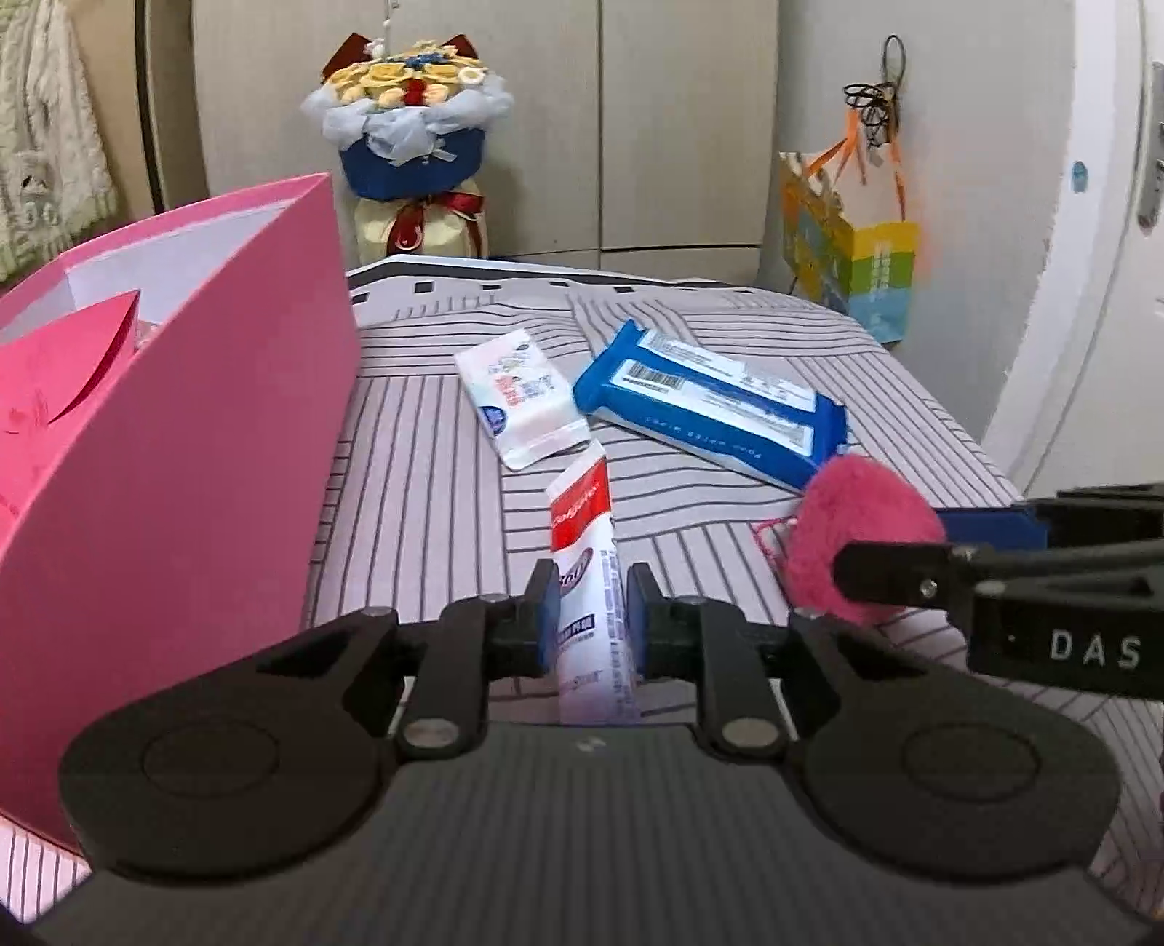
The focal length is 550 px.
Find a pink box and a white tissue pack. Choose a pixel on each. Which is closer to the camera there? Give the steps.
Pink box: at (155, 557), depth ≈ 8.3 cm
White tissue pack: at (523, 399), depth ≈ 23.6 cm
Depths: 8.3 < 23.6
Answer: pink box
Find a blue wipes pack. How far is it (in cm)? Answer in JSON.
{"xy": [684, 395], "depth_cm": 23.2}
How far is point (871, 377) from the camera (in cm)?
31.2
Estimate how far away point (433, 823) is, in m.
0.043
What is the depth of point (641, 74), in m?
0.779
